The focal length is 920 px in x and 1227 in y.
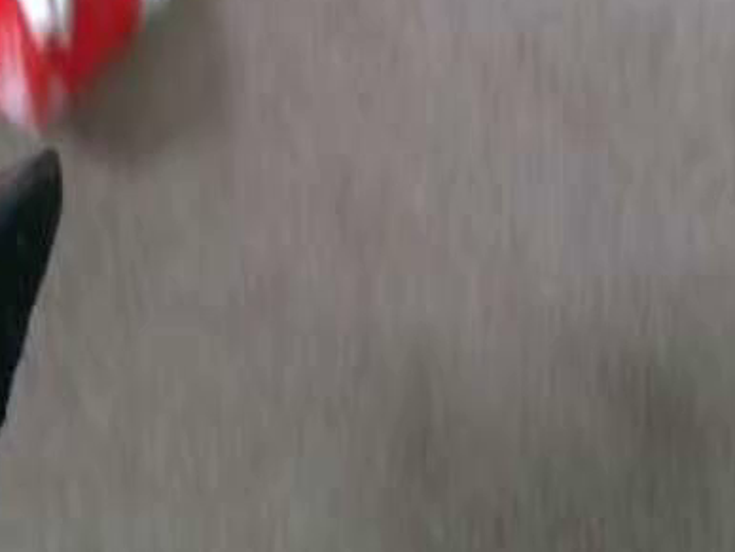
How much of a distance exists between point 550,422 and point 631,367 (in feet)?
0.09

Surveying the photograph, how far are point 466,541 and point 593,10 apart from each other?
0.13 meters

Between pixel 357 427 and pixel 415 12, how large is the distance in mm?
97

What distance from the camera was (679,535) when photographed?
0.24 m

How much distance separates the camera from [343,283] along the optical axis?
0.840 ft

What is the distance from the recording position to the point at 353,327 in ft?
0.83

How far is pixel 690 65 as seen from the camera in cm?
27.9

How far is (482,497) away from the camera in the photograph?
0.24 m

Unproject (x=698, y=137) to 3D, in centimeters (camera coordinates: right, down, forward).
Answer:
(10.0, -3.1, 27.4)

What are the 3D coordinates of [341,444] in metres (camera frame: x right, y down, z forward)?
(-0.007, 0.033, 0.245)

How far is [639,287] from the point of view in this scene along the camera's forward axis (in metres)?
0.26

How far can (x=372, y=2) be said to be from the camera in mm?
278

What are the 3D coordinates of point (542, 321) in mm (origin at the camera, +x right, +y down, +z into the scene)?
(49, 9, 257)

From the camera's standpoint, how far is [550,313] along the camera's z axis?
0.844 feet

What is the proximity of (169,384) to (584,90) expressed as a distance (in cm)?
13.7

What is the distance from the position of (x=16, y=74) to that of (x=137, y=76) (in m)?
0.04

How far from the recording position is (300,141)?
0.871ft

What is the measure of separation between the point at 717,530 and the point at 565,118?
95mm
